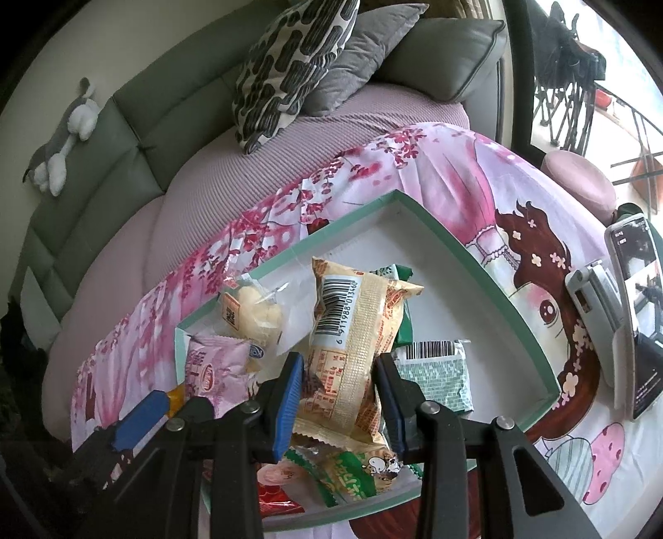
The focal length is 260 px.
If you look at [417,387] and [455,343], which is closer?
[417,387]

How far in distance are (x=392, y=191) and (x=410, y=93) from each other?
1.232ft

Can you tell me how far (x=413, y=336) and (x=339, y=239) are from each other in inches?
4.88

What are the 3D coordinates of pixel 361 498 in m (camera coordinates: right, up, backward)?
(0.017, -0.140, -0.131)

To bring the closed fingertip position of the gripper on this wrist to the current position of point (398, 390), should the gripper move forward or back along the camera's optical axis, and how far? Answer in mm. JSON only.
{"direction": "back", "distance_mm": 42}

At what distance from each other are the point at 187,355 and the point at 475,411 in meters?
0.213

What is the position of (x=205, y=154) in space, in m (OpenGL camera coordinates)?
(-0.384, 0.406, -0.597)

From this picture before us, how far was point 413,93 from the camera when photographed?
1.318 ft

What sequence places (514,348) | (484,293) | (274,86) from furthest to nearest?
1. (274,86)
2. (484,293)
3. (514,348)

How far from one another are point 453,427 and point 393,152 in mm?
344

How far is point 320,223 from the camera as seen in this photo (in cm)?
29.4

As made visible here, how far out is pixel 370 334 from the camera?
0.115 m

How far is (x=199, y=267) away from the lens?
0.337 meters

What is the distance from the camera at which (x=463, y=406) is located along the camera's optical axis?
13.6 centimetres

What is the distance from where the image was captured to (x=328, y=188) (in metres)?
0.320

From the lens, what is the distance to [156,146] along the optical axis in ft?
2.076

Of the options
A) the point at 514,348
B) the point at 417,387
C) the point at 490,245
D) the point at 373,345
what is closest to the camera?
the point at 417,387

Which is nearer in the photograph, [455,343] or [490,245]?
[455,343]

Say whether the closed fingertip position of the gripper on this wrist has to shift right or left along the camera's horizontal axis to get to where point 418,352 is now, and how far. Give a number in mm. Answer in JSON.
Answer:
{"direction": "right", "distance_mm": 53}

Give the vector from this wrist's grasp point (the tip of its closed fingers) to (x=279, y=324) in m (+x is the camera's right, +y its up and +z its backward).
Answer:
(-0.052, 0.008, -0.095)

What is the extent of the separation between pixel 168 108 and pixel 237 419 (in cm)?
104.3

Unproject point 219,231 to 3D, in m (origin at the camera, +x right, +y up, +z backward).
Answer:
(-0.184, 0.096, -0.365)

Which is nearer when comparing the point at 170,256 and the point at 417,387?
the point at 417,387

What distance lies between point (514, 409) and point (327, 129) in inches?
19.22

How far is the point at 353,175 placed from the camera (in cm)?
31.4

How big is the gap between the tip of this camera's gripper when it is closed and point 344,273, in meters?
0.047

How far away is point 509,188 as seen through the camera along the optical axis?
0.223 meters
